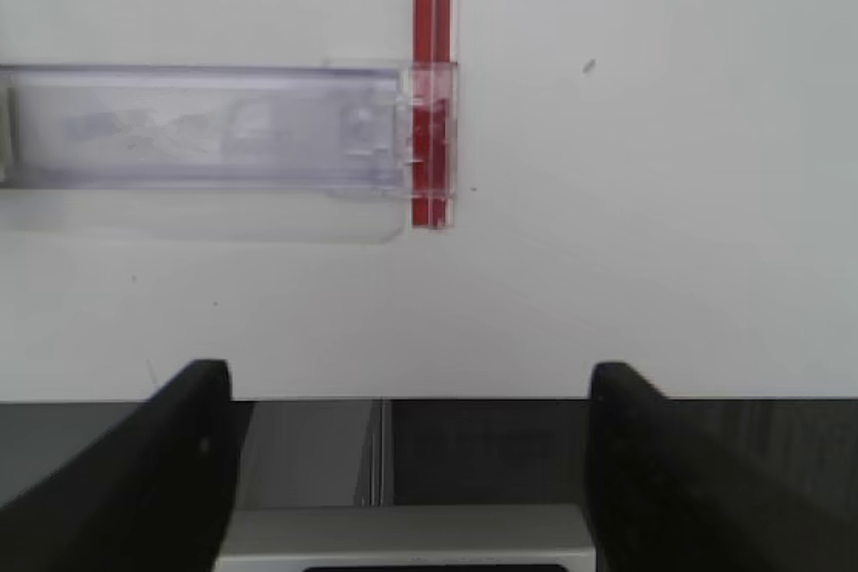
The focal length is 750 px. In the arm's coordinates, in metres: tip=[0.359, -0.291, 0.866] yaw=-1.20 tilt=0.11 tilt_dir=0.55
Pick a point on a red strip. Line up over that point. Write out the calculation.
Red strip: at (433, 151)
Going straight down, the gripper lands at: (416, 228)
Error right in the picture ~ 0.005 m
Error up in the picture ~ 0.024 m
Picture right, in the arm's axes = (cos(yaw), sin(yaw)) = (cos(-1.20), sin(-1.20)) = (0.362, -0.932)
Picture up, in the arm's axes = (-sin(yaw), cos(yaw)) = (0.932, 0.362)
Move = error right * picture right + error up * picture up = 0.005 * (0.362, -0.932) + 0.024 * (0.932, 0.362) = (0.024, 0.004) m
New position = tip + move = (0.359, -0.291) + (0.024, 0.004) = (0.383, -0.287) m
Distance to move = sqrt(0.024**2 + 0.004**2) = 0.024 m
Lined up before moving (within 0.02 m)? 0.024 >= 0.02, so no
